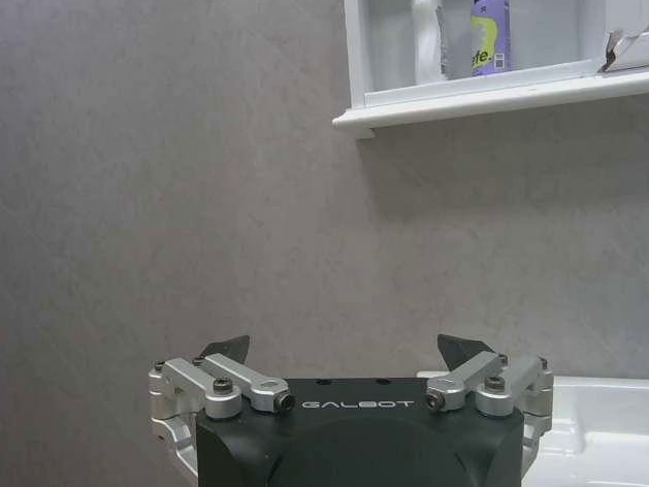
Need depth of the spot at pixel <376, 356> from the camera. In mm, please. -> Approximately 653 mm
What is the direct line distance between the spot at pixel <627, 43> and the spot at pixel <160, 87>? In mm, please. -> Approximately 668 mm
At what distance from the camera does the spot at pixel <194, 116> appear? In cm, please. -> Approximately 70 cm
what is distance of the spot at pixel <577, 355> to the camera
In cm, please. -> Approximately 57 cm
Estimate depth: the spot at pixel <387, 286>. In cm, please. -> Approximately 63 cm
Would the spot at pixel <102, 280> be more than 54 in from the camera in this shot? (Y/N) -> N
